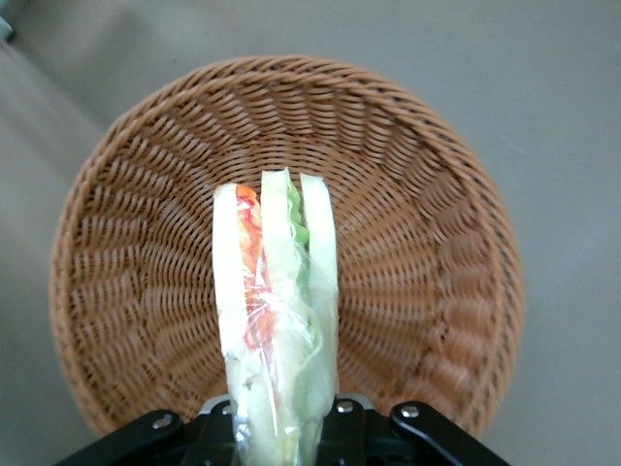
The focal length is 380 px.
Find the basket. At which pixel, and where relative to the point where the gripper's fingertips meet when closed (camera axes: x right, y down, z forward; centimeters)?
[417,242], offset (8.5, -5.0, 9.8)

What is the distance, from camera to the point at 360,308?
267 millimetres

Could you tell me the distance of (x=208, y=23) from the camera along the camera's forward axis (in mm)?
284

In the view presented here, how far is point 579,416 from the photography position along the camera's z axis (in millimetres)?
268

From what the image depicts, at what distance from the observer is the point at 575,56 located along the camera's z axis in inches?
10.27

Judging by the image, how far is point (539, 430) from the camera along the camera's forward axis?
0.271 meters

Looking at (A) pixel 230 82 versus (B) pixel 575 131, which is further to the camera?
(B) pixel 575 131

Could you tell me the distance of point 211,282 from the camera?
0.910ft

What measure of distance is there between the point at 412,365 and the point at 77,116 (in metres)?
0.319

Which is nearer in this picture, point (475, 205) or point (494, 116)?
point (475, 205)

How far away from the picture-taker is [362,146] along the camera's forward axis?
258 mm

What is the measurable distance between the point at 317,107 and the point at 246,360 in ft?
0.568

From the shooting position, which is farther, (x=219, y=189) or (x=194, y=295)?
(x=194, y=295)

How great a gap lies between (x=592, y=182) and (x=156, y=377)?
0.343 meters

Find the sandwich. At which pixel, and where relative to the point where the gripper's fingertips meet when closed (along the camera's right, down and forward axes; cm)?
(277,310), offset (0.0, -2.8, -3.4)

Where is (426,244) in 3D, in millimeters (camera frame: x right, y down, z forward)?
(79, 4, 262)

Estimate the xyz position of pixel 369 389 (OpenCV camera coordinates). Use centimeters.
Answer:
(4.0, 10.8, 26.8)

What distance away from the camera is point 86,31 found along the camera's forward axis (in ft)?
0.963

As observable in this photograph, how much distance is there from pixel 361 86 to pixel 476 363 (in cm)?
17.7
